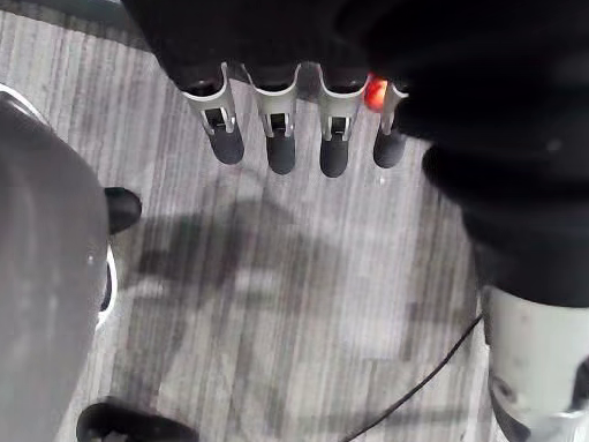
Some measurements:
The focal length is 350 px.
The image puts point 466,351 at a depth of 0.54 m.
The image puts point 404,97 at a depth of 0.08 m.
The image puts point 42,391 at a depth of 0.11 m.
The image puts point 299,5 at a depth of 0.08 m.
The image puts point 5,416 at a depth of 0.10 m.
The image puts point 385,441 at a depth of 0.52 m.
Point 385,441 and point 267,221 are 0.39 m apart.
